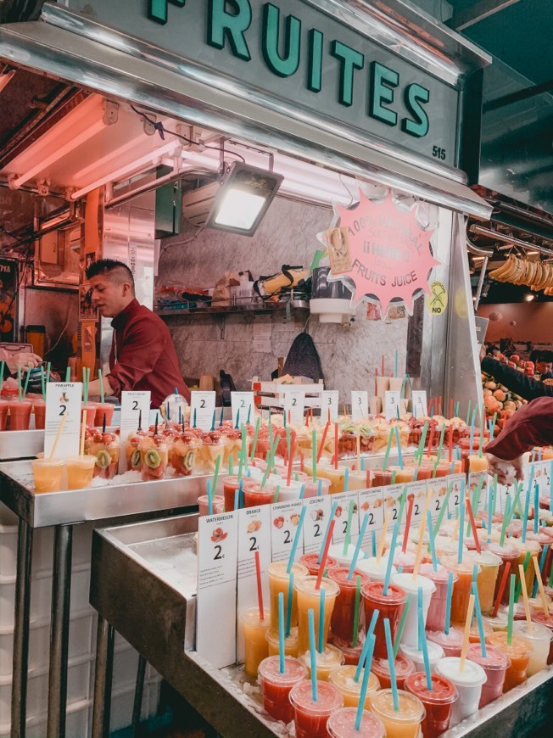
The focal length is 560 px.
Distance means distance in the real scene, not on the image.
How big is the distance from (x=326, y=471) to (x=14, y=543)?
4.39 ft

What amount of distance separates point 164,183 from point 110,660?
3608mm

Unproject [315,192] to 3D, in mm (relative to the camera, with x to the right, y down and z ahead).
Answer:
(313, -1403, 4430)

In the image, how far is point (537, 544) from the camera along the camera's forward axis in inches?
77.1

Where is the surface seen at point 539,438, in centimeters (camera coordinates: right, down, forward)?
(115, 31, 245)

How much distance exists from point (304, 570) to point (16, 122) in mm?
4268

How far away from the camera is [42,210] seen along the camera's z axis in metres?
7.08

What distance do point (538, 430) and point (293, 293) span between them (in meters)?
3.13

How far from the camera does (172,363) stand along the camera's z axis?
4.13 meters

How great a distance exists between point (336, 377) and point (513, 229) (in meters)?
2.03

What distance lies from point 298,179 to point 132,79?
229 cm

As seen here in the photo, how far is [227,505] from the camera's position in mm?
2057

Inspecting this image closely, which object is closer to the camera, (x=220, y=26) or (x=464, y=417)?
(x=220, y=26)

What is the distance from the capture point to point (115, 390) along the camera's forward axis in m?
3.72

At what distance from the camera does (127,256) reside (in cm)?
559

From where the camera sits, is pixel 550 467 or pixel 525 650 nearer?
pixel 525 650

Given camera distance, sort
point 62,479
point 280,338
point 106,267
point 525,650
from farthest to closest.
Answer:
point 280,338 → point 106,267 → point 62,479 → point 525,650

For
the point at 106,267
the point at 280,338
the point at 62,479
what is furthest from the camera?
the point at 280,338

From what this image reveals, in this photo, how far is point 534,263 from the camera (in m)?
5.70

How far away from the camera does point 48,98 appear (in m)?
3.76

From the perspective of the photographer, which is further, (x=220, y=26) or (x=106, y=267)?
(x=106, y=267)

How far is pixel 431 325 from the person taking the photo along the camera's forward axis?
4297mm

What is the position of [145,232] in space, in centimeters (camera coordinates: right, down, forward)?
(-132, -138, 564)
